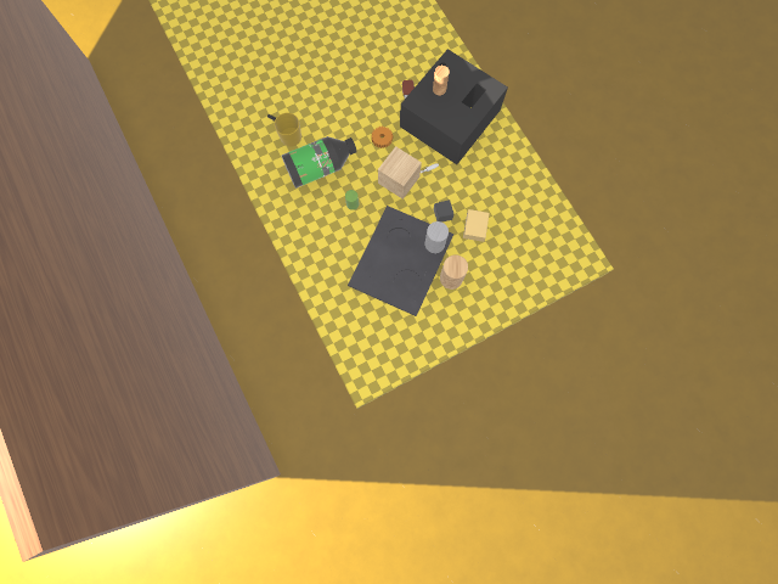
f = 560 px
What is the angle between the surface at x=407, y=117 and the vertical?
Approximately 1 degree.
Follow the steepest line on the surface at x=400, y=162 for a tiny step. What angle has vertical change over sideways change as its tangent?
Approximately 0 degrees.
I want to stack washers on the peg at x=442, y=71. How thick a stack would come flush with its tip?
Approximately 53 mm.
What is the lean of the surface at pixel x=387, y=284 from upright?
Approximately 88 degrees.
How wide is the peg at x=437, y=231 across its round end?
Approximately 38 mm.
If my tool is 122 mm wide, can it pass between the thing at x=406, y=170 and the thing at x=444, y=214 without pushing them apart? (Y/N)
N.
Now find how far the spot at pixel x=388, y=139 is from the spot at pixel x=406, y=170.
Approximately 109 mm.
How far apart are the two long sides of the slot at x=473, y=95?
Approximately 23 mm.
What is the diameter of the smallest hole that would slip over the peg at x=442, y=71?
Approximately 26 mm.
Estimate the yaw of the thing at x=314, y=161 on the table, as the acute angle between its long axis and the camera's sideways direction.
Approximately 25 degrees.
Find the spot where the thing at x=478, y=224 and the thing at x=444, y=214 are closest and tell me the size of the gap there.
Approximately 25 mm.
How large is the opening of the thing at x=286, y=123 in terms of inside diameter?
Approximately 46 mm.
